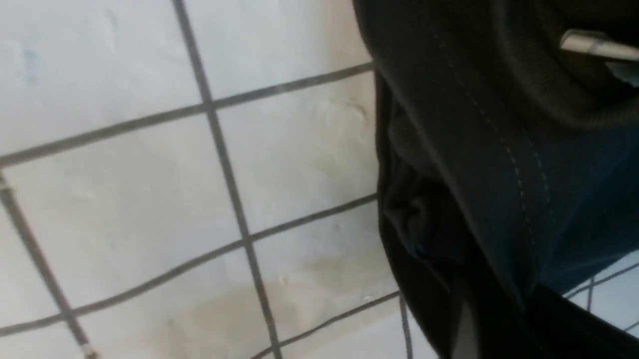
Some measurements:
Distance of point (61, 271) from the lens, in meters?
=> Around 0.111 m.
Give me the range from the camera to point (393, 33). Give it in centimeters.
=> Around 11.4 cm.
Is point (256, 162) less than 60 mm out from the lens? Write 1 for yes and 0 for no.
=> 0
